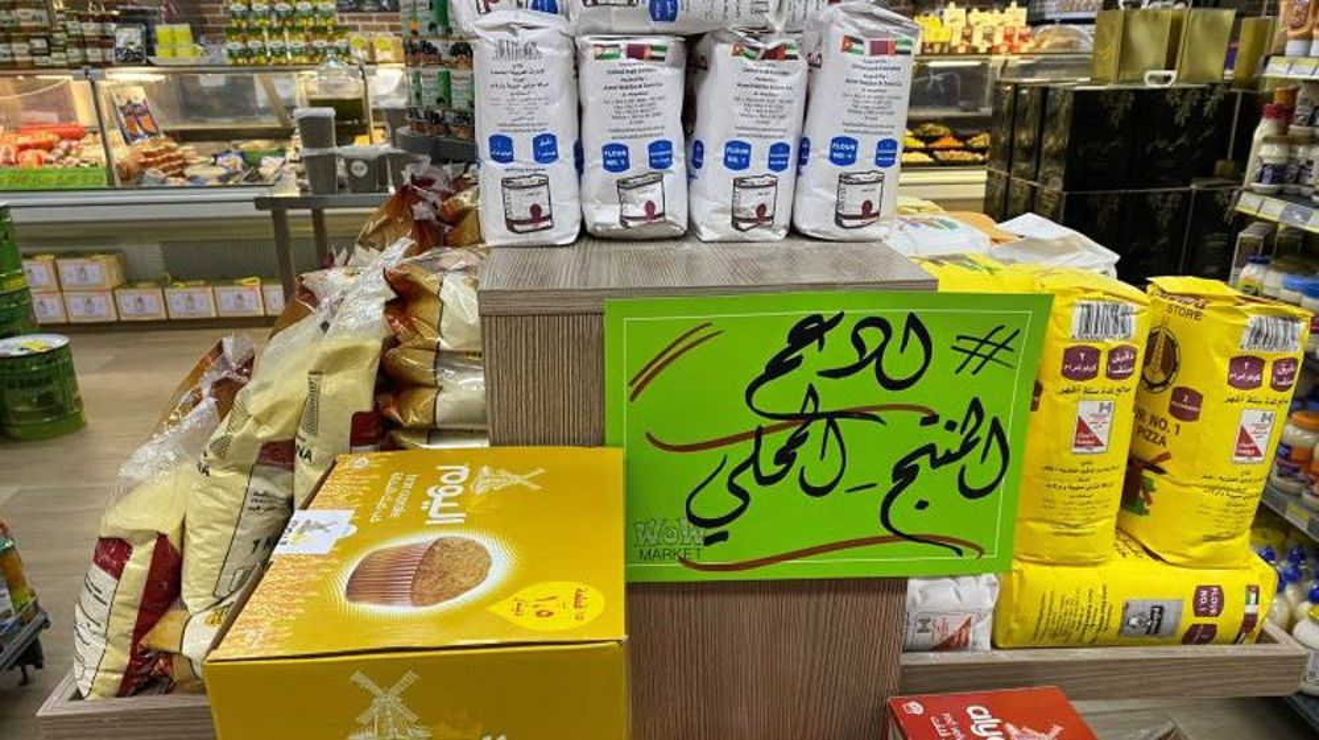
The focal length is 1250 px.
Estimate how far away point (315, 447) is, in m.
1.002
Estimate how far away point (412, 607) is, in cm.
77.4
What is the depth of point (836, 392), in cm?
92.7
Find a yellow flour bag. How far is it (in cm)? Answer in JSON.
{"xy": [249, 470], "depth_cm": 102.4}
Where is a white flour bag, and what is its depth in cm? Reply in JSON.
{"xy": [528, 129], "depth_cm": 99.2}
